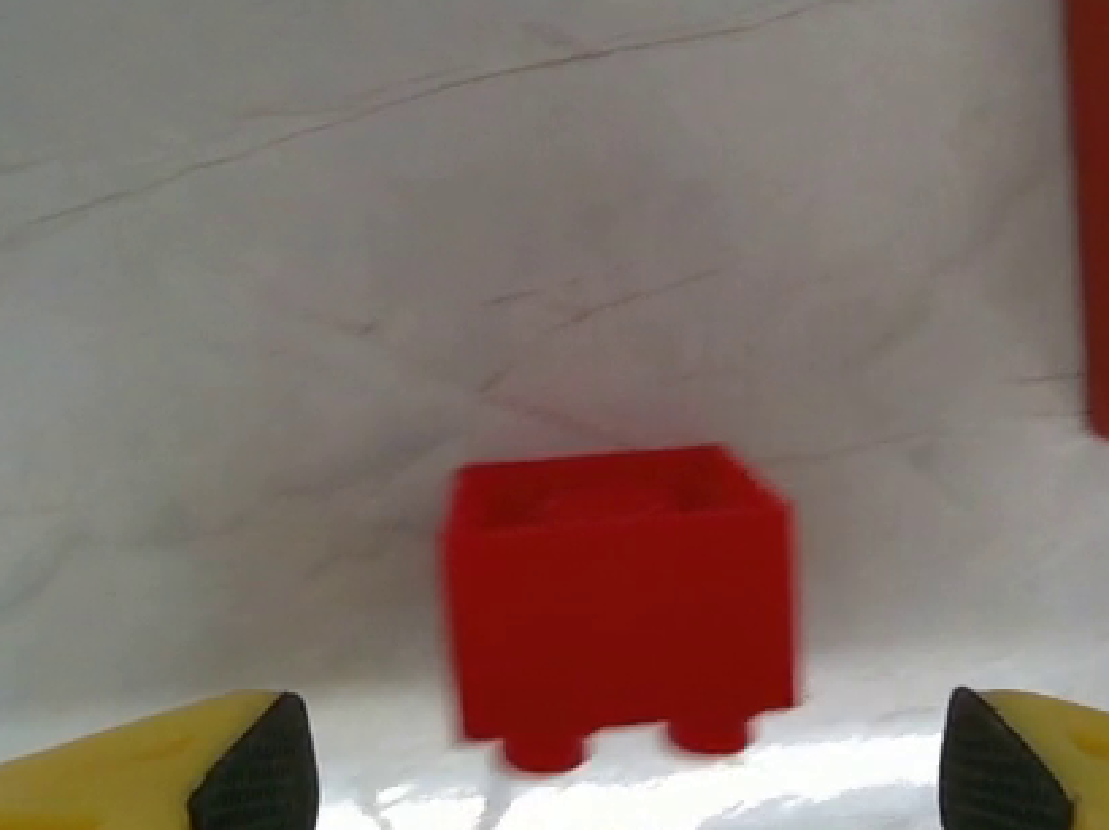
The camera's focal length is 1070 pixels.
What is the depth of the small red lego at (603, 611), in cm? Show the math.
Real size ~ 3.1 cm
Opposite edges: (447, 624), (797, 595)
Size in the image = sqrt((797 - 447)**2 + (624 - 595)**2) = 351 px
Depth = focal length * real size / size in the image = 1070 * 3.1 / 351 = 9.5 cm
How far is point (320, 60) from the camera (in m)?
0.12
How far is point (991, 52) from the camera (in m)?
0.12
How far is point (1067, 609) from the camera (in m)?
0.13
